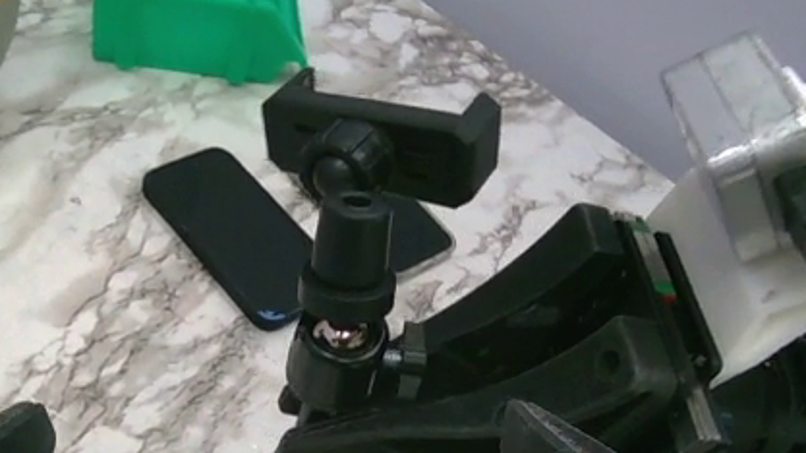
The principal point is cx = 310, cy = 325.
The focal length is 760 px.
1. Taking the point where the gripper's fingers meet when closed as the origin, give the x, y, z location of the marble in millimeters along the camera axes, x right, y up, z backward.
(-181, 49, -320)
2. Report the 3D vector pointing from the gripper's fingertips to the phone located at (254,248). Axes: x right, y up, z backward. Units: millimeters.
(-31, 71, -367)
